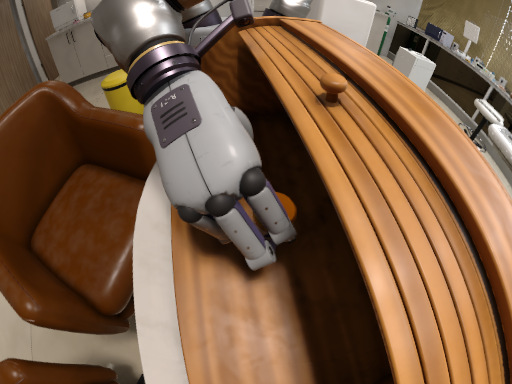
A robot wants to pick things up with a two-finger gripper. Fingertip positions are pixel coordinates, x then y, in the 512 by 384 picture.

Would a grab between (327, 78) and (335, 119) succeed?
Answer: Yes

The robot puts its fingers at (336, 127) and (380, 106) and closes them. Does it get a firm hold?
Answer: No

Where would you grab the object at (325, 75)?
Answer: [[301, 92], [364, 101]]

